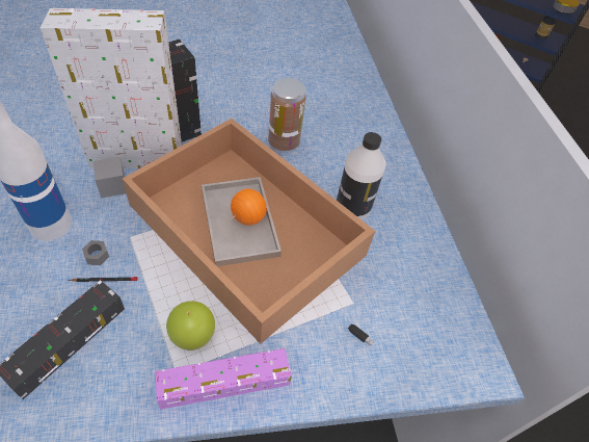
The box at <221, 379> lies at roughly 692 mm from the camera.
Along the camera's viewing axis, the block at <109, 177> is 892 mm out.
Comparing point <135, 404> and the jar at <286, 113>, the smaller distance from the camera belongs to point <135, 404>.
